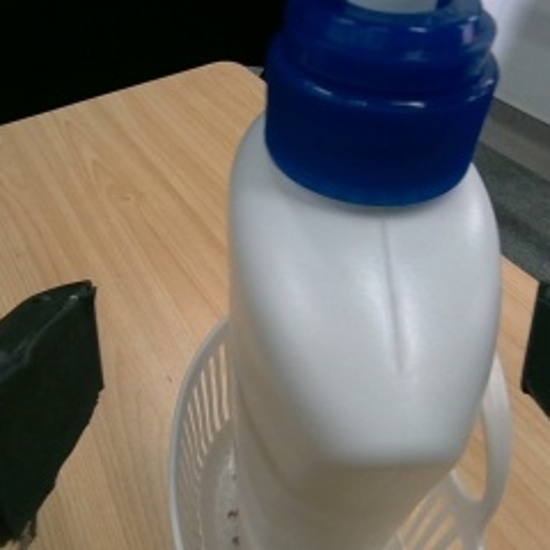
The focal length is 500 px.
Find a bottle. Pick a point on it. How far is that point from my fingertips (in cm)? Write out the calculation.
Where the fingertips would meet: at (306, 313), depth ≈ 11.2 cm
Bottle: at (363, 312), depth ≈ 7.5 cm
Ahead = object depth - fingertip depth = 7.5 - 11.2 = -3.7 cm
Right of the fingertips ≈ 0.6 cm
Down from the fingertips ≈ -0.3 cm
Total distance = √(ahead² + right² + down²) = √((-3.7)² + 0.6² + (-0.3)²) = 3.8 cm
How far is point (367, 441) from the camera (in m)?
0.072
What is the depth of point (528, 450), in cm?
26.6
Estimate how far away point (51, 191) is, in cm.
40.6
